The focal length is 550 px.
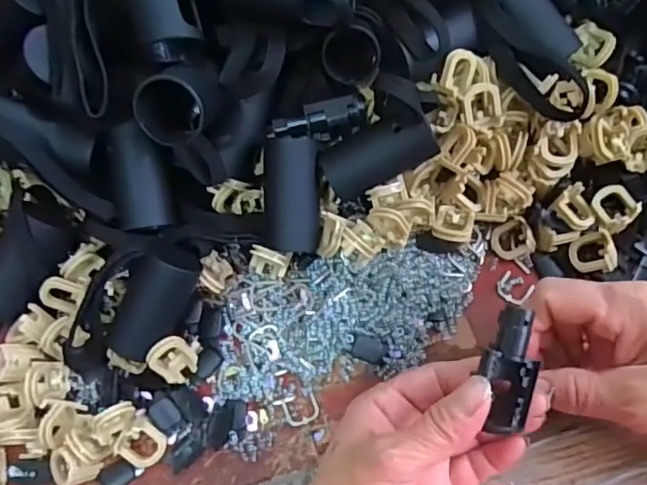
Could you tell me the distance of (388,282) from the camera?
31.4 cm

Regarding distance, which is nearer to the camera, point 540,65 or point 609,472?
point 609,472

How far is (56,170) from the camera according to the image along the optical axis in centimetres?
31.3

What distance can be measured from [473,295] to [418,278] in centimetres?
3.6

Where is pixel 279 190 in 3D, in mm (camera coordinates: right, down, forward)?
(-22, -27, 308)

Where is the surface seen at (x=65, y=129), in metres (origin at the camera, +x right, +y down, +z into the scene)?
(-0.136, -0.059, 0.320)

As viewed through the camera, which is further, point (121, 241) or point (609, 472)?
point (121, 241)

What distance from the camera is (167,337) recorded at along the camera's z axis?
31.5 centimetres

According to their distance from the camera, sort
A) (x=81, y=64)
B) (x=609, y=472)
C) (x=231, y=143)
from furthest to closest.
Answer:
(x=231, y=143)
(x=81, y=64)
(x=609, y=472)

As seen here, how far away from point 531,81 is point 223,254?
205 millimetres

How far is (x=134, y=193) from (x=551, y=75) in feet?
0.80

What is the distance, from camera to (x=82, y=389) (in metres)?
0.32

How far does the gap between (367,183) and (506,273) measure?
9.9 centimetres

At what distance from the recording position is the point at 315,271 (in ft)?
1.08

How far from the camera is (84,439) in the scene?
0.30 metres

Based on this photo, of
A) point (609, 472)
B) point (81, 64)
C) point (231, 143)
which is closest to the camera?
point (609, 472)

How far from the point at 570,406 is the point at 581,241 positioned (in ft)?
0.39

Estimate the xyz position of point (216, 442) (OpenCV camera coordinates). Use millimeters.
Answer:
(-58, 110, 300)

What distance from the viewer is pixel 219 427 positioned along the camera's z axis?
0.994ft

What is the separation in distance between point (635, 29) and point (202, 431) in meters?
0.35

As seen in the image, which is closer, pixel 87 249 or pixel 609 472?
pixel 609 472

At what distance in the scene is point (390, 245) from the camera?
31.6cm

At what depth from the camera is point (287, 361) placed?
0.31m
